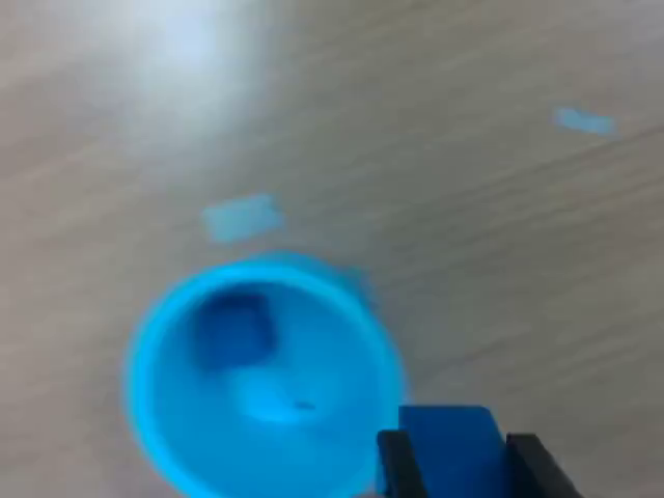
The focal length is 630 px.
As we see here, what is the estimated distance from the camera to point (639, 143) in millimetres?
283

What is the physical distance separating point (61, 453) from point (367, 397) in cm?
16.3

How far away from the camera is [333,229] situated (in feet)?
0.967

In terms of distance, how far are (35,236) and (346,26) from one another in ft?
0.566

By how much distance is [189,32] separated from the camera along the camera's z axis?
281 millimetres

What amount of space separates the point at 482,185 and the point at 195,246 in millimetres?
136

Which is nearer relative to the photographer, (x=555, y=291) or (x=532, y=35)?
(x=532, y=35)

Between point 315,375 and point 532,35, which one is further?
point 315,375

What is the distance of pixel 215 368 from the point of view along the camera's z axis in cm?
28.0

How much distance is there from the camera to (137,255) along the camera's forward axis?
301mm

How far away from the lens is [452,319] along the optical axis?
0.301m

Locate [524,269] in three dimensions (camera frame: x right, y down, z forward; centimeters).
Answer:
(9.0, 0.8, 29.5)

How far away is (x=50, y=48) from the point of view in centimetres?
28.5

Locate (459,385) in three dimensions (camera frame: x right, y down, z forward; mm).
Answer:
(62, 65, 306)

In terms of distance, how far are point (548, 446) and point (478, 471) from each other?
6.99 inches

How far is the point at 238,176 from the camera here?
0.292 meters

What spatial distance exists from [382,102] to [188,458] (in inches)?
6.69

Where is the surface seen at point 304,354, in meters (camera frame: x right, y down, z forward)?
(-0.013, 0.049, 0.300)

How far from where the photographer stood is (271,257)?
0.972 ft

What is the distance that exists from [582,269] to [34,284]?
0.257m

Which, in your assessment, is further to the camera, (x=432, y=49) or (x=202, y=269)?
(x=202, y=269)
